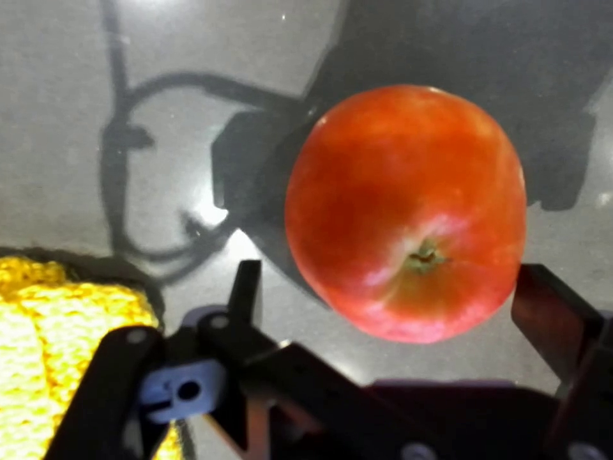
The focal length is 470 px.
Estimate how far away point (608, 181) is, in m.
0.21
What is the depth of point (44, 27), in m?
0.19
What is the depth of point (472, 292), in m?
0.14
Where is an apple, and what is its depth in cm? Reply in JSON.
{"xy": [408, 192], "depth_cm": 12.6}
